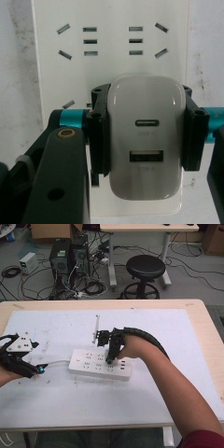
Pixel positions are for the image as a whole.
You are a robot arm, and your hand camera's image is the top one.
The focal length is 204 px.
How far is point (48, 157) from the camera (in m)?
0.063
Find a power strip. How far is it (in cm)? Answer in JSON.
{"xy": [111, 42], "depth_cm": 11.1}
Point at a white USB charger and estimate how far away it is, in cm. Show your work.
Position in the image: (146, 135)
Edges: (146, 76), (146, 200)
Apparent size = 200 - 76 = 124 px
Real size ≈ 5.9 cm
Distance = focal length · real size / apparent size = 204 · 5.9 / 124 = 9.7 cm
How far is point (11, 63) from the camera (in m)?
0.140
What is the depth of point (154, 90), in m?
0.089
